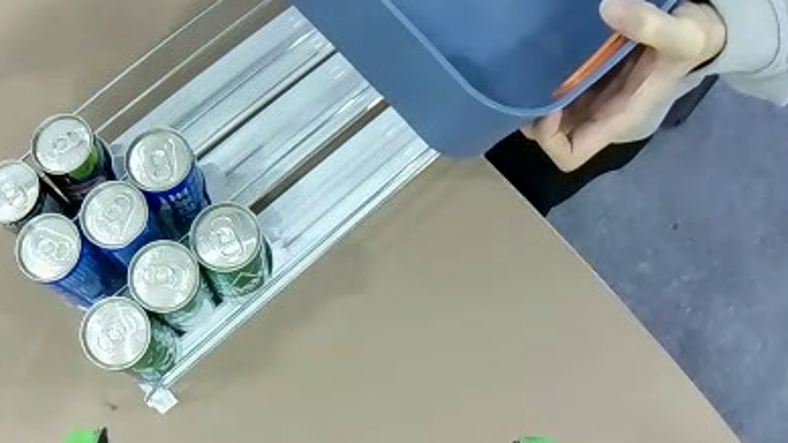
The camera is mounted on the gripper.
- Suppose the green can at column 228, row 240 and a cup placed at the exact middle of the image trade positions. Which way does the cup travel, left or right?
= left
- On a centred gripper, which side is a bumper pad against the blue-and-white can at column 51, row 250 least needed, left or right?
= right
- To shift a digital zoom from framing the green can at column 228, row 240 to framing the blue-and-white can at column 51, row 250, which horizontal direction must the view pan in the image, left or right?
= left
